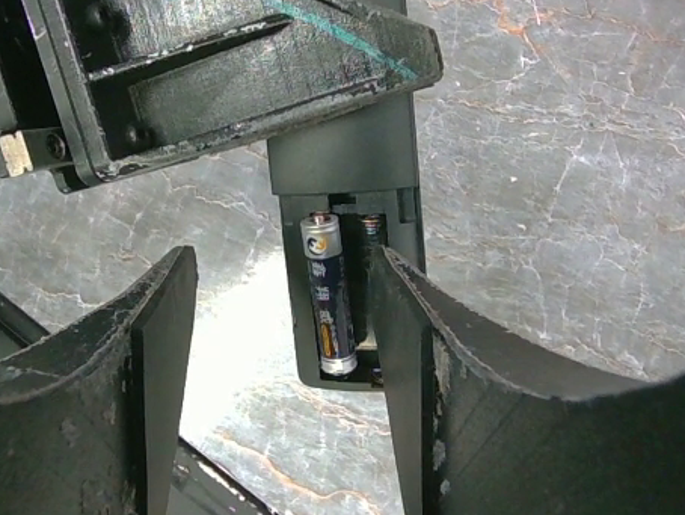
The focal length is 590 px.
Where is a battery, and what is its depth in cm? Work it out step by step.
Pixel: (320, 227)
Endpoints: (318, 214), (341, 375)
Span in the image = √((341 − 318)² + (375 − 214)²) = 163 px
True span ≈ 4.4 cm
Distance = focal length × true span ÷ span in the image = 590 × 4.4 ÷ 163 = 15.9 cm
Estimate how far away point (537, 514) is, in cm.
5.9
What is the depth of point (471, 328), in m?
0.093
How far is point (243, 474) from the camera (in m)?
0.315
